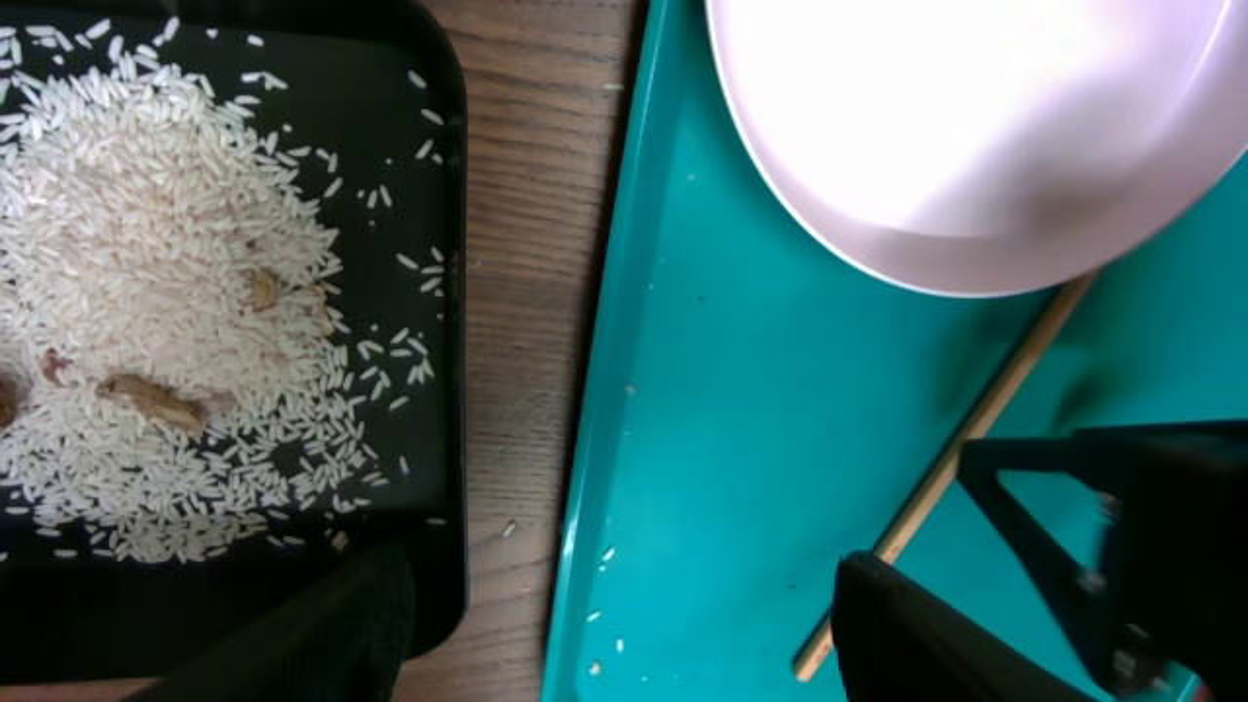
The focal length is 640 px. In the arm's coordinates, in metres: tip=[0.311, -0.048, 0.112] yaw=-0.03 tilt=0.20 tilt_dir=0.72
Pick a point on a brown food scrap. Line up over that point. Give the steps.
Brown food scrap: at (137, 392)
Going straight down, the gripper lands at: (570, 339)
Gap right in the picture ≈ -0.130 m
Gap up in the picture ≈ -0.010 m
Picture right, in the arm's axes = (cos(yaw), sin(yaw)) = (cos(-0.03), sin(-0.03)) = (1.000, -0.030)
Picture up, in the arm's axes = (-sin(yaw), cos(yaw)) = (0.030, 1.000)
Move = gap right × picture right + gap up × picture up = -0.130 × (1.000, -0.030) + (-0.010) × (0.030, 1.000) = (-0.130, -0.006) m
Goal = tip + move = (0.311, -0.048) + (-0.130, -0.006) = (0.181, -0.054) m
Distance to move = √((-0.130)² + (-0.006)²) = 0.130 m
Already lined up (within 0.02 m)? 0.130 ≥ 0.02, so no
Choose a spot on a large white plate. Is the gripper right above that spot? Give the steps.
Large white plate: at (985, 137)
Going straight down, the gripper lands at: (570, 339)
Gap right in the picture ≈ 0.131 m
Gap up in the picture ≈ 0.066 m
Picture right, in the arm's axes = (cos(yaw), sin(yaw)) = (cos(-0.03), sin(-0.03)) = (1.000, -0.030)
Picture up, in the arm's axes = (-sin(yaw), cos(yaw)) = (0.030, 1.000)
Move = gap right × picture right + gap up × picture up = 0.131 × (1.000, -0.030) + 0.066 × (0.030, 1.000) = (0.133, 0.062) m
Goal = tip + move = (0.311, -0.048) + (0.133, 0.062) = (0.444, 0.014) m
Distance to move = √(0.133² + 0.062²) = 0.147 m
Lined up (within 0.02 m)? 0.147 ≥ 0.02, so no
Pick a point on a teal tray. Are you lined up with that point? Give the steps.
Teal tray: at (786, 381)
Going straight down, the gripper lands at: (570, 339)
Gap right in the picture ≈ 0.075 m
Gap up in the picture ≈ -0.017 m
Picture right, in the arm's axes = (cos(yaw), sin(yaw)) = (cos(-0.03), sin(-0.03)) = (1.000, -0.030)
Picture up, in the arm's axes = (-sin(yaw), cos(yaw)) = (0.030, 1.000)
Move = gap right × picture right + gap up × picture up = 0.075 × (1.000, -0.030) + (-0.017) × (0.030, 1.000) = (0.074, -0.019) m
Goal = tip + move = (0.311, -0.048) + (0.074, -0.019) = (0.385, -0.067) m
Distance to move = √(0.074² + (-0.019)²) = 0.076 m
Lined up (within 0.02 m)? 0.076 ≥ 0.02, so no
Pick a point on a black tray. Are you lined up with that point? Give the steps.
Black tray: at (106, 617)
Going straight down, the gripper lands at: (570, 339)
Gap right in the picture ≈ -0.148 m
Gap up in the picture ≈ -0.080 m
Picture right, in the arm's axes = (cos(yaw), sin(yaw)) = (cos(-0.03), sin(-0.03)) = (1.000, -0.030)
Picture up, in the arm's axes = (-sin(yaw), cos(yaw)) = (0.030, 1.000)
Move = gap right × picture right + gap up × picture up = -0.148 × (1.000, -0.030) + (-0.080) × (0.030, 1.000) = (-0.150, -0.076) m
Goal = tip + move = (0.311, -0.048) + (-0.150, -0.076) = (0.161, -0.124) m
Distance to move = √((-0.150)² + (-0.076)²) = 0.168 m
Lined up (within 0.02 m)? 0.168 ≥ 0.02, so no
